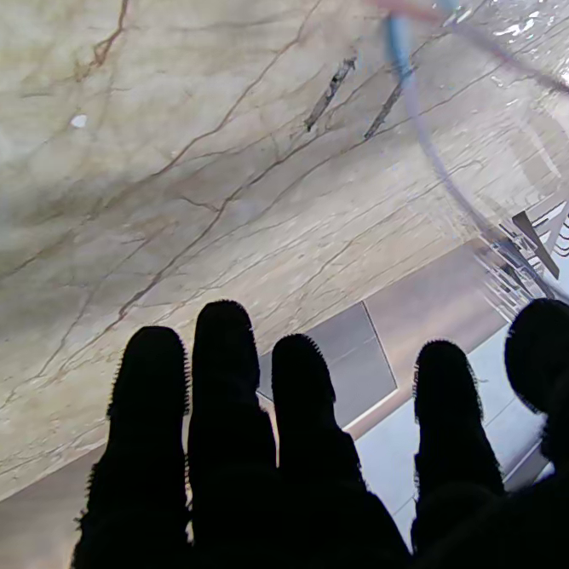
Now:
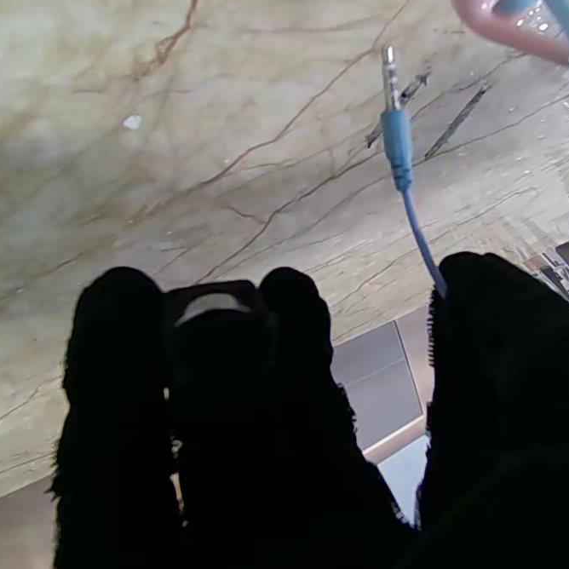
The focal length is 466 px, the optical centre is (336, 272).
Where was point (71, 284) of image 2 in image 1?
[37, 282]
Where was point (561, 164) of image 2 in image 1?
[500, 136]
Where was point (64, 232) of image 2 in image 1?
[25, 231]
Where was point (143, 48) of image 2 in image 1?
[82, 51]
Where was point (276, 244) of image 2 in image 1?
[232, 230]
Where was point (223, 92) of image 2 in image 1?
[162, 87]
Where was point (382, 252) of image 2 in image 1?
[338, 233]
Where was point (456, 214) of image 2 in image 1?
[406, 190]
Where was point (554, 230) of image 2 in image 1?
[507, 201]
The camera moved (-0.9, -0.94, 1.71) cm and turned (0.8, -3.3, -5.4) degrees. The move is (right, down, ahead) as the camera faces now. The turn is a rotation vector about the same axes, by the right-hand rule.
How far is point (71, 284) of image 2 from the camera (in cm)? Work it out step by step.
Same point in image 1: (37, 282)
Lens distortion: small
Without the rotation = (37, 282) rotated by (-0.8, 3.3, 5.4) degrees = (74, 262)
Disparity in y = 262 - 284 = -22 px
Pixels from centre = 262 - 272 = -10 px
Depth = (focal length * move down - pixels from centre * move ahead) / disparity = (466 * (-0.94) - (-10) * 1.71) / (-22) = (-438.04 - (-17.1)) / (-22) = -420.94 / (-22) = 19.1 cm
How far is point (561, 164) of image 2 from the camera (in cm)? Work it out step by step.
Same point in image 1: (500, 136)
Lens distortion: small
Without the rotation = (500, 136) rotated by (-0.8, 3.3, 5.4) degrees = (542, 158)
Disparity in x = 542 - 561 = -19 px
Pixels from centre = 542 - 336 = 206 px
Depth = (focal length * move right - pixels from centre * move ahead) / disparity = (466 * (-0.9) - 206 * 1.71) / (-19) = (-419.4 - 352.26) / (-19) = -771.66 / (-19) = 40.6 cm
